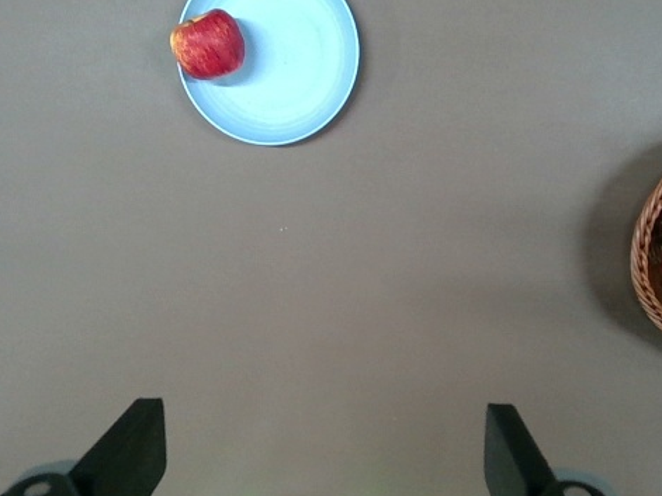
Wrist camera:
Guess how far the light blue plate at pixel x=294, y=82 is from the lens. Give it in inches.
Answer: around 23.9 in
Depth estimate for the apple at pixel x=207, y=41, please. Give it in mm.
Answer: around 543 mm
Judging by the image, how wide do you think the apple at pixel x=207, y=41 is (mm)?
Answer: around 70 mm
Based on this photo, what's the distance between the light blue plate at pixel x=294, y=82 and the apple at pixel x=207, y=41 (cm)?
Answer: around 10.5 cm
